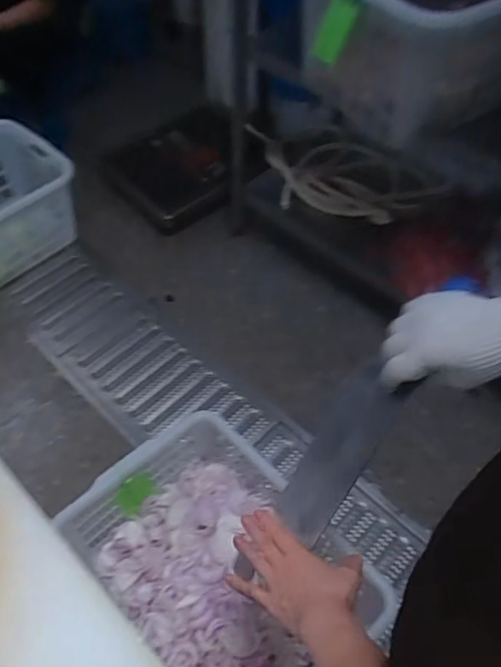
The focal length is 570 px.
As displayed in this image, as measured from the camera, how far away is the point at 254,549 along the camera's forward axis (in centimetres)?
61.3

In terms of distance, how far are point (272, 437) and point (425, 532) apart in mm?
407

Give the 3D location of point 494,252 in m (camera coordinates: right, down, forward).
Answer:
(0.527, -0.173, 1.288)

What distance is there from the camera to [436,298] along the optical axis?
0.565 meters

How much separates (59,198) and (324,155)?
79.2cm

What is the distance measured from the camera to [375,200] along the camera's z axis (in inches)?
63.48

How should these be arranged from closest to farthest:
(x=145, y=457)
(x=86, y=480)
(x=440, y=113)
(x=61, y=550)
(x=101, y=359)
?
(x=61, y=550) → (x=145, y=457) → (x=440, y=113) → (x=86, y=480) → (x=101, y=359)

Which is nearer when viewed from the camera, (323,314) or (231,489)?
(231,489)

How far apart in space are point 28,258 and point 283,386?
82.9 centimetres

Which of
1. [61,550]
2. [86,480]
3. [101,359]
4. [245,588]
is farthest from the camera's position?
[101,359]

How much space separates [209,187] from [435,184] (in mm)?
676

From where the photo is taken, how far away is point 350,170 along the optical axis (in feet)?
5.552

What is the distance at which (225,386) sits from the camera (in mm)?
1515

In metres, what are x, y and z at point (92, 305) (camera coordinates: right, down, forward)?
(-0.459, -0.080, 1.643)

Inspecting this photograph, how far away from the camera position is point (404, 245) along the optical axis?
139.2 cm

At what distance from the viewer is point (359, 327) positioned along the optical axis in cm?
163.9

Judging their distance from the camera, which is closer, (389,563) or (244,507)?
(244,507)

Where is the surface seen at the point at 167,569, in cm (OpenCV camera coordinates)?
(-13.1, 37.4, 88.7)

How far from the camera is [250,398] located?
149.5 centimetres

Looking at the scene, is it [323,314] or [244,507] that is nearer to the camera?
[244,507]

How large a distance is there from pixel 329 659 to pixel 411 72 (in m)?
0.961

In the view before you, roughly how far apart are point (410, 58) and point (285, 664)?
0.992 meters

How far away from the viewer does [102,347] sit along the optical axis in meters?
1.571
